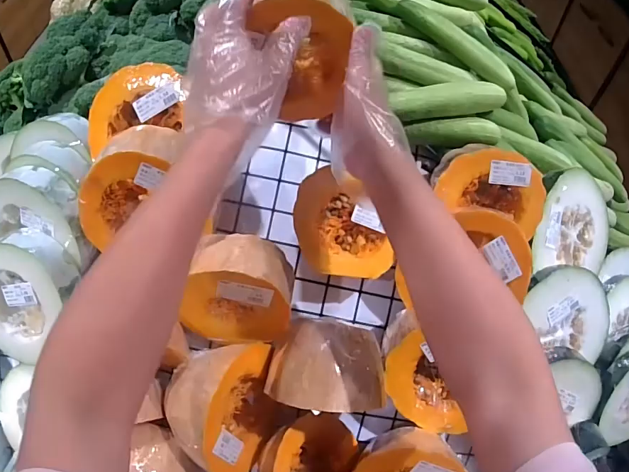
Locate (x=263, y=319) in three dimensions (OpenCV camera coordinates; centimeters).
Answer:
(-5.8, 9.6, 49.2)

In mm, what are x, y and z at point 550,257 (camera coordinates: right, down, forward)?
(342, 26, 563)

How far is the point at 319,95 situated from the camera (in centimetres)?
45.9

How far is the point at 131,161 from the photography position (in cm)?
43.4

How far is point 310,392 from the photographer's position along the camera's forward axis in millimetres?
435

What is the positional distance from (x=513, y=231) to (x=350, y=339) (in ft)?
0.77

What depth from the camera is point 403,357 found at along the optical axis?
0.50m

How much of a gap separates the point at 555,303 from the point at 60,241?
0.66 meters

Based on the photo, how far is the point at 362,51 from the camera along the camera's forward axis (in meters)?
0.39

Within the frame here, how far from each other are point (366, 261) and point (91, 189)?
0.34m

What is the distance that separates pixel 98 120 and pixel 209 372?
349 millimetres

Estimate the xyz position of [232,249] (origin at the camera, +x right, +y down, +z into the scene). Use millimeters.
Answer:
(-89, 15, 467)

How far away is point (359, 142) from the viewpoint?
38.3cm

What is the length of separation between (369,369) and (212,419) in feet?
0.58

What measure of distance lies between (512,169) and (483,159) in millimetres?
41

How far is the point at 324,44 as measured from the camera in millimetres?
417

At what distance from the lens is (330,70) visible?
0.44 metres

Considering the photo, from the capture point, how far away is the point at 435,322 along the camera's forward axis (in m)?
0.35
